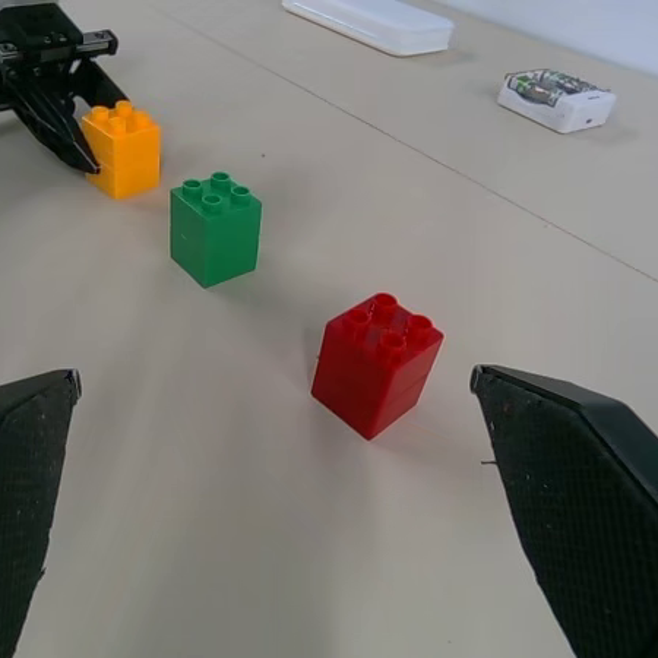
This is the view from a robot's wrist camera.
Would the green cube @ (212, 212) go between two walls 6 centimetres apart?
Yes.
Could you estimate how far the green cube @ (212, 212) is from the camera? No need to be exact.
25 centimetres from the camera.
